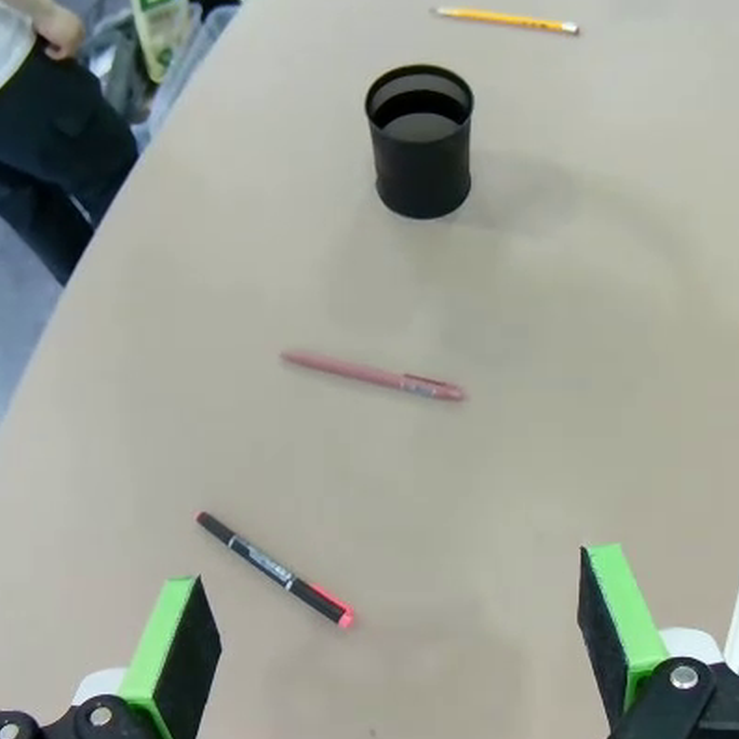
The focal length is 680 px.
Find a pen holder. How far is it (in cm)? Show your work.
Pixel: (417, 107)
Opposite edges: (373, 142), (468, 142)
Apparent size = 468 - 373 = 95 px
Actual size ≈ 7.1 cm
Depth = focal length · actual size / apparent size = 680 · 7.1 / 95 = 50.8 cm
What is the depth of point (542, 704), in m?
0.421
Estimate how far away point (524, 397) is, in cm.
49.6
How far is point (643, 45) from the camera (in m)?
0.612
